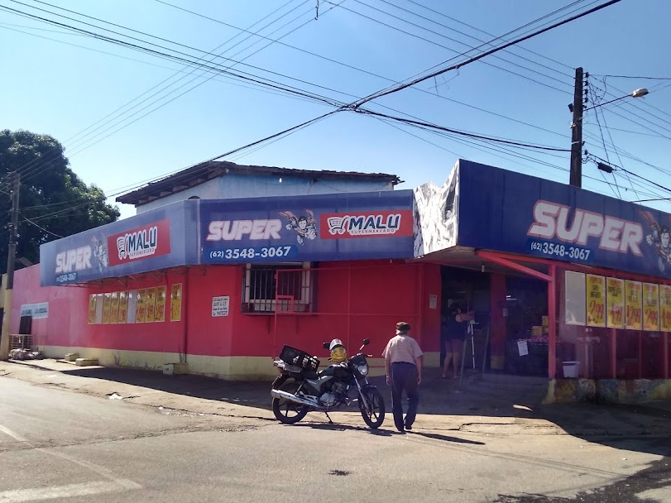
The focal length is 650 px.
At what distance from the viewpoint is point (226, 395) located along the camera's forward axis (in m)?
13.6

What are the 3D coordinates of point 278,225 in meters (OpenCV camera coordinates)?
(-1.30, -0.59, 14.65)

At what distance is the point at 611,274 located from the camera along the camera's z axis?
45.5ft

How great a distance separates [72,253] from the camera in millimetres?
21606

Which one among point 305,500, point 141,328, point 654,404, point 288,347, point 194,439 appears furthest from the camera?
point 141,328

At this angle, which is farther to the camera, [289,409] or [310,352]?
[310,352]

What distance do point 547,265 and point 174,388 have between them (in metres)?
8.63

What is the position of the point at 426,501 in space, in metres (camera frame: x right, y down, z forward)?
(0.80, 2.21, 5.70)

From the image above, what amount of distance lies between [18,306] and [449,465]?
94.0ft

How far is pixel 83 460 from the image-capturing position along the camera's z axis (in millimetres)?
6984

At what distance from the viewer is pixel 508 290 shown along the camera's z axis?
16338 millimetres

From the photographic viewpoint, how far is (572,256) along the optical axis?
12652mm

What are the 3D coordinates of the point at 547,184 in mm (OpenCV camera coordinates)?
(4024, -1281, 12289)

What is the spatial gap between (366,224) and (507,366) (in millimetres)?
4979

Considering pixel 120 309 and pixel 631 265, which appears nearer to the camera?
pixel 631 265

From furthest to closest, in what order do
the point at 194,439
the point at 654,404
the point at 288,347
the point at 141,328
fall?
the point at 141,328 > the point at 654,404 > the point at 288,347 > the point at 194,439

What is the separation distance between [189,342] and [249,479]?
37.4 feet

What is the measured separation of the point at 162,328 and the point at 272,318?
4.33 meters

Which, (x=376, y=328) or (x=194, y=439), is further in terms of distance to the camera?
(x=376, y=328)

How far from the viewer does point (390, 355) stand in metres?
10.1

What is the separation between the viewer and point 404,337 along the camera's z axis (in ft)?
33.2

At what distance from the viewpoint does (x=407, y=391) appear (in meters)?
9.94

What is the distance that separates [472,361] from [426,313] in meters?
1.56
